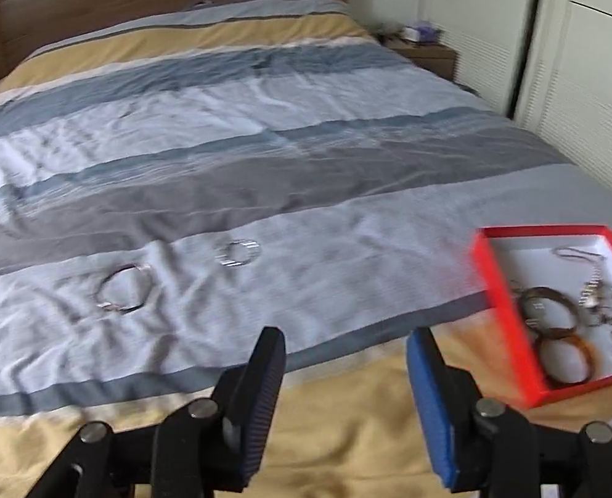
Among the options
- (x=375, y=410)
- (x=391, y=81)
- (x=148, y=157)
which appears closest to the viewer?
(x=375, y=410)

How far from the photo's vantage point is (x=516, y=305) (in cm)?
35.4

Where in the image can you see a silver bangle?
(126, 288)

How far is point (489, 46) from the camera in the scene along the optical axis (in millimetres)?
1413

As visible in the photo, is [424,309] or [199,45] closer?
[424,309]

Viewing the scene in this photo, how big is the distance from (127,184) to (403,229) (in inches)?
16.20

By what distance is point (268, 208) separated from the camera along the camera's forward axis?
1.578 ft

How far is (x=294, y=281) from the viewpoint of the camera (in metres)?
0.392

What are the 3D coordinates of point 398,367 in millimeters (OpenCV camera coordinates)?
(80, 105, 316)

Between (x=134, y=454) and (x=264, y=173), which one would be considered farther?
(x=264, y=173)

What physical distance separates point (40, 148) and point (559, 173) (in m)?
1.041

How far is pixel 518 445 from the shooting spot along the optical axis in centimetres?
6.0

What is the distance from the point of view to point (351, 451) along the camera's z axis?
0.861 ft

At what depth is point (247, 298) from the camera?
0.378 m

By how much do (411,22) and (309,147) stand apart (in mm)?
1720

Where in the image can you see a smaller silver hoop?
[238, 251]

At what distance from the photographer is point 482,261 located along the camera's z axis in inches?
15.19

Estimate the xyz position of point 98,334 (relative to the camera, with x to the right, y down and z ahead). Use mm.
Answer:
(-210, 86, 334)

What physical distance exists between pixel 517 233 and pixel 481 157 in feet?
0.786
